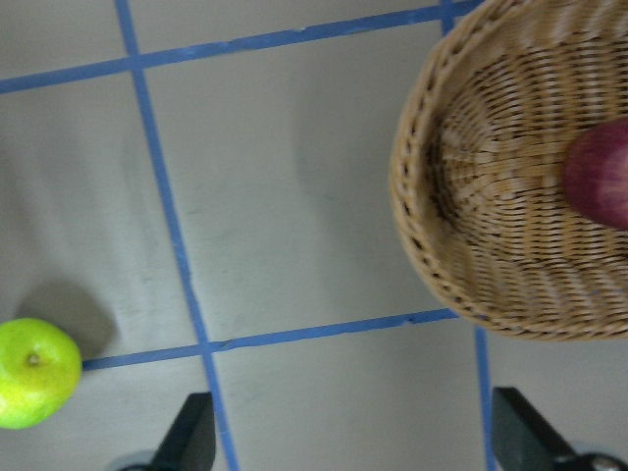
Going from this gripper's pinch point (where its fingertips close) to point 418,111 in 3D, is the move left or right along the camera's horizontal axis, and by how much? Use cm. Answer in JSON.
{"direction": "right", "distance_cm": 5.1}

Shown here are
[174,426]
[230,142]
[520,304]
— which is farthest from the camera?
[230,142]

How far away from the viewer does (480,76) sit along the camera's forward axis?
0.330 m

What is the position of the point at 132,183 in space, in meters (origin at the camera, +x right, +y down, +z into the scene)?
(-0.145, -0.041, 0.360)

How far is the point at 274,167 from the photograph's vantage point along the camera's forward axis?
35.7cm

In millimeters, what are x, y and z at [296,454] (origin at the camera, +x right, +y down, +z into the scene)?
(-18, 201, 418)

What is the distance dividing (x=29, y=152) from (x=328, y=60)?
0.794ft

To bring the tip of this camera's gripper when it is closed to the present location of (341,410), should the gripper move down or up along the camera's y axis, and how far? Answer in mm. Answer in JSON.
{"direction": "down", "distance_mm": 99}

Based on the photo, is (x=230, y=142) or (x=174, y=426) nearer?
(x=174, y=426)

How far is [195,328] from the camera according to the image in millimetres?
389

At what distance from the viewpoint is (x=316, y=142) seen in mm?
352

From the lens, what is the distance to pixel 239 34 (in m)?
0.334

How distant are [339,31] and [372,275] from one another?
189mm

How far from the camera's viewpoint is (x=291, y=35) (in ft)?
1.096

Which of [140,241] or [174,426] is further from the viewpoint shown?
[140,241]

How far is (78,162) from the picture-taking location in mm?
357

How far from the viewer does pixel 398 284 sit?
378mm

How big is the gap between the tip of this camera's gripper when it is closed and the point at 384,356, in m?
0.243

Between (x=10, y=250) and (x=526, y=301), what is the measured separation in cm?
40.9

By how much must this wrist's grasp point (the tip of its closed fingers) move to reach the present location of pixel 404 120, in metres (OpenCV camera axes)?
(0.043, -0.129, 0.122)

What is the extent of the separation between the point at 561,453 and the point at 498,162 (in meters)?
0.270

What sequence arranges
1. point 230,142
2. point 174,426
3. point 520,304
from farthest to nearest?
point 230,142 → point 520,304 → point 174,426

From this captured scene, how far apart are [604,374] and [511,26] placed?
305mm

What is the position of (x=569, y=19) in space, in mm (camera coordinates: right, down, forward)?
(168, -144, 301)

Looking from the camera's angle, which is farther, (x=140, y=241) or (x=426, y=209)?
(x=140, y=241)

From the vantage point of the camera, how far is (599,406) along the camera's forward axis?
1.331 ft

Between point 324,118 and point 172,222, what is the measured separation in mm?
147
